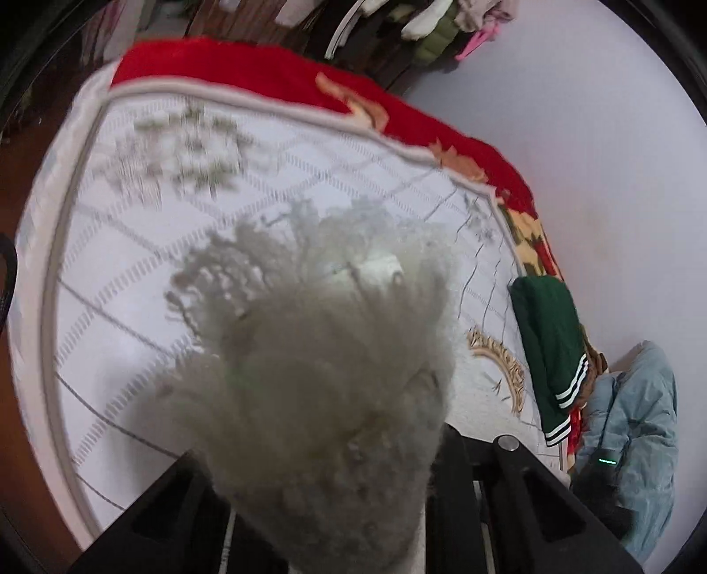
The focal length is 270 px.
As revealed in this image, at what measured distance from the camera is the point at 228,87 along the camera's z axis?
0.23m

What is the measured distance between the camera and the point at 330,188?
28.1 centimetres

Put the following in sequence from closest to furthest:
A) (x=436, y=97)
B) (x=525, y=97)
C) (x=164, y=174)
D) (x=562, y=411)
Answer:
1. (x=164, y=174)
2. (x=562, y=411)
3. (x=525, y=97)
4. (x=436, y=97)

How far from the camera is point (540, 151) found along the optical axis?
0.93 metres

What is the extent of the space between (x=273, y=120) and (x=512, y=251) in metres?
0.61

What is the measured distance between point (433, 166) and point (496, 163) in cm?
54.6

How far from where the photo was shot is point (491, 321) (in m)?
0.39

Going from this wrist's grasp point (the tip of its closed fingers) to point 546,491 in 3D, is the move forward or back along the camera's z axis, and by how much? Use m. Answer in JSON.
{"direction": "back", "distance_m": 0.087}

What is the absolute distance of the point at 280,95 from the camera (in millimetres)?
282

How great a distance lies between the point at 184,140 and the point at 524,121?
1453mm

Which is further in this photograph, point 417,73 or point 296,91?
point 417,73

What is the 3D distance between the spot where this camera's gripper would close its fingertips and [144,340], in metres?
0.13

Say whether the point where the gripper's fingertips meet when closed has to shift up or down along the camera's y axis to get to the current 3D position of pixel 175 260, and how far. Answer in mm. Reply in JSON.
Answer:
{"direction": "up", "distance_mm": 61}

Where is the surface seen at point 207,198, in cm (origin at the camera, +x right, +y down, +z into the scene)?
(-12.1, -8.2, 18.8)

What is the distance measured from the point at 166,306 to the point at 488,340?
39.4 centimetres

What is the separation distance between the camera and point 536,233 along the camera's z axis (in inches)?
32.90

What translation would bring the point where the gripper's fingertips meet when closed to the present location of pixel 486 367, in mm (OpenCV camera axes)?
(180, 60, 206)

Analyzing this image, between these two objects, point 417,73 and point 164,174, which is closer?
point 164,174

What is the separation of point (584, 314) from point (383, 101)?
1.17 meters

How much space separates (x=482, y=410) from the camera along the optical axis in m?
0.30

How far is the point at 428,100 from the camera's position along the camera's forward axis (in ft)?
4.35

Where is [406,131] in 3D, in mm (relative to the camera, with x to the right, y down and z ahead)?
(103, -340, 469)

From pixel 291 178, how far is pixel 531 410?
53.9 centimetres

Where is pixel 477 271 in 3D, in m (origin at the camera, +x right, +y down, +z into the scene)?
(0.203, -0.046, 0.422)

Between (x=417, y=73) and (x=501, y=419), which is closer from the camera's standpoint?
(x=501, y=419)

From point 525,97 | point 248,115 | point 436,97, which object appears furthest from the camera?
point 436,97

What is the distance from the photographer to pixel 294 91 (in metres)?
0.30
